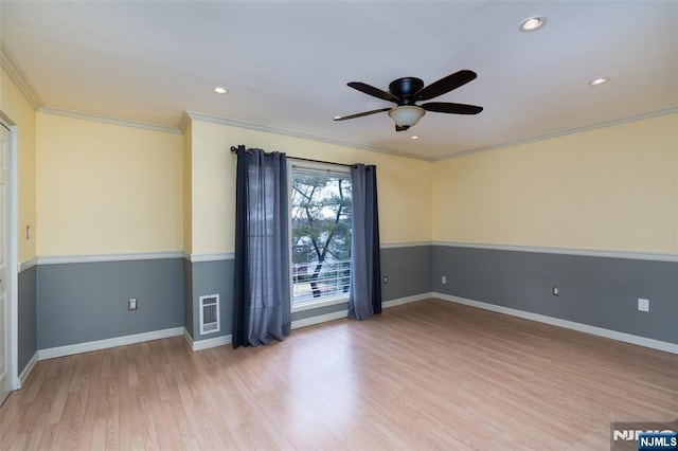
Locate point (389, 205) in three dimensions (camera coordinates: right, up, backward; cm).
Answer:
(82, 32, -512)

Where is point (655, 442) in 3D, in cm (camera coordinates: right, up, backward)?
(199, -136, -197)

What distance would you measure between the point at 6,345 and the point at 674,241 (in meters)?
6.25

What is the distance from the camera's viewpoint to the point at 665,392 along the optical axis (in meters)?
2.51

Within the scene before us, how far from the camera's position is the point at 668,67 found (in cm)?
240

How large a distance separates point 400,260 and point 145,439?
4057 millimetres

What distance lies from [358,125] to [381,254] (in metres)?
2.11

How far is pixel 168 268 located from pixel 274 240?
1334mm

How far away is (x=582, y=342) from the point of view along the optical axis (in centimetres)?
358

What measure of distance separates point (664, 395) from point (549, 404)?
0.98m

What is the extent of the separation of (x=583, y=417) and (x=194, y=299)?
3558mm

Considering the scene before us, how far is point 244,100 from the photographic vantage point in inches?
119

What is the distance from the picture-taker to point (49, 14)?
5.82 ft

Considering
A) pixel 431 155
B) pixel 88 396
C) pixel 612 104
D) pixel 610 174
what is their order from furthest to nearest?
pixel 431 155, pixel 610 174, pixel 612 104, pixel 88 396

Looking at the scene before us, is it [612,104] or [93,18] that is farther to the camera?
[612,104]

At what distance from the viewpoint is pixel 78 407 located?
235 cm

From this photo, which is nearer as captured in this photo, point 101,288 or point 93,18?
point 93,18

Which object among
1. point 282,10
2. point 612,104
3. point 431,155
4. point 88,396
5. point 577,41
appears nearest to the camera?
point 282,10

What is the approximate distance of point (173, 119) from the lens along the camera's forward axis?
137 inches

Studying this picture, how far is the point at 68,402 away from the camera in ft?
7.89

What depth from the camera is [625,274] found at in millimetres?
3604

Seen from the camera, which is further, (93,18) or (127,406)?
(127,406)

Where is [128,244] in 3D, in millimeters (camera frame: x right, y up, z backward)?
(-2397, -211, -3576)
